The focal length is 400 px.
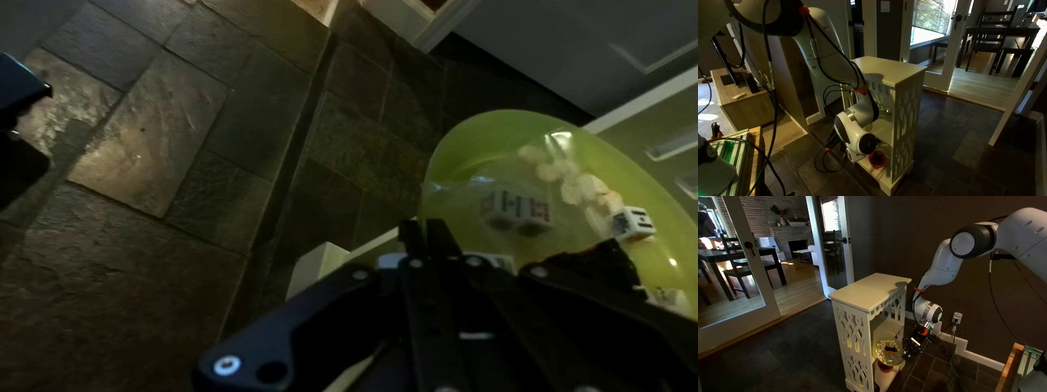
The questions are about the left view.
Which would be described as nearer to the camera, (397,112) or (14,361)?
(14,361)

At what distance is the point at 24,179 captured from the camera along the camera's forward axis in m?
0.626

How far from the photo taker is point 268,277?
0.519 metres

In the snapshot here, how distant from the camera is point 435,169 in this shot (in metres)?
0.181

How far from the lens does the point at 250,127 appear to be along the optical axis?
76.4 centimetres

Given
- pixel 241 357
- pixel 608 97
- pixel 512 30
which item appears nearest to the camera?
pixel 241 357

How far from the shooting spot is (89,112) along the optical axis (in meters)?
0.723

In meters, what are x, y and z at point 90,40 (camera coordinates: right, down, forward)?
(-0.508, -0.308, 0.779)

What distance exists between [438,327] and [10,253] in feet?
1.969

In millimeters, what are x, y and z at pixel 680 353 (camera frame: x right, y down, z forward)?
(73, 34, 89)

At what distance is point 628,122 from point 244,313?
18.08 inches

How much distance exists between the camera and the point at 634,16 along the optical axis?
1.060m

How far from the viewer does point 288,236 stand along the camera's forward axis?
1.839 feet

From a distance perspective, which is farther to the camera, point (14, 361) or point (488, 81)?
point (488, 81)

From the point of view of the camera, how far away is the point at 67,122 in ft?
2.285

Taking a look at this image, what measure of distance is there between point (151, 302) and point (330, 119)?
0.401 m

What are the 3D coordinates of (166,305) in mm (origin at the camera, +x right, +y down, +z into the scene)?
(-257, 149, 555)

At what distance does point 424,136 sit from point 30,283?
26.96 inches

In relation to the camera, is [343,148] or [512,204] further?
[343,148]

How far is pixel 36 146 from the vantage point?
657mm

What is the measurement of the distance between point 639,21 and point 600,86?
228 millimetres

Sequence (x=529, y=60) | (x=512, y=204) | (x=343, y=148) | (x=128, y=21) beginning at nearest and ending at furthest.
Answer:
1. (x=512, y=204)
2. (x=343, y=148)
3. (x=128, y=21)
4. (x=529, y=60)

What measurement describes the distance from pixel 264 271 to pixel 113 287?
0.203m
